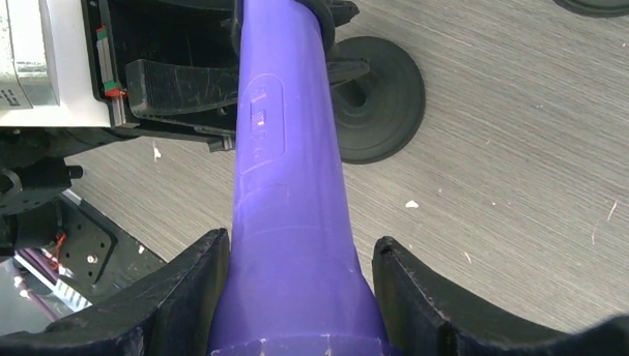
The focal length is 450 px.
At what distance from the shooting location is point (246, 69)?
16.0 centimetres

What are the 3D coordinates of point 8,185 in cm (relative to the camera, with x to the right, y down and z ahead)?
(-19.4, 0.5, 28.1)

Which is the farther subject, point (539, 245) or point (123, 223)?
point (123, 223)

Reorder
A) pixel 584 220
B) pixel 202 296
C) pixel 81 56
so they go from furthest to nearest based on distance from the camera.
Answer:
pixel 584 220 > pixel 81 56 > pixel 202 296

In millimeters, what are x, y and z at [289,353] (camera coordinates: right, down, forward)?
(-5, 33, 84)

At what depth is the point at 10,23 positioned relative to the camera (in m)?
0.142

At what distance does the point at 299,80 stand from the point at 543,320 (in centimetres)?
32.6

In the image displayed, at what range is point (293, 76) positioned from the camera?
0.487 feet

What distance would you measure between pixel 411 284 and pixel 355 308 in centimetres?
1.4

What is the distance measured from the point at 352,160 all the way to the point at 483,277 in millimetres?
150

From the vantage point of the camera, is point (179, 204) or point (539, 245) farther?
point (179, 204)

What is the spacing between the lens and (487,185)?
0.376 meters

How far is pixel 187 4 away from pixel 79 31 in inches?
1.89

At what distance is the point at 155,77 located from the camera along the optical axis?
0.186 m

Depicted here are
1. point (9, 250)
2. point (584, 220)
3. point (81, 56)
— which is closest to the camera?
point (81, 56)

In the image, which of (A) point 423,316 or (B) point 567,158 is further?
(B) point 567,158

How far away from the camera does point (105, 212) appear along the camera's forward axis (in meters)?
0.517

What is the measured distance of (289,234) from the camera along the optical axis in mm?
114

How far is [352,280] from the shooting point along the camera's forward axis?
0.108 m

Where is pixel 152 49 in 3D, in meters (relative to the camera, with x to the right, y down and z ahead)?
(-0.074, -0.059, 0.204)

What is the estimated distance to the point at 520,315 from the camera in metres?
0.371

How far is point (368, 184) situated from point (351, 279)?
305 mm
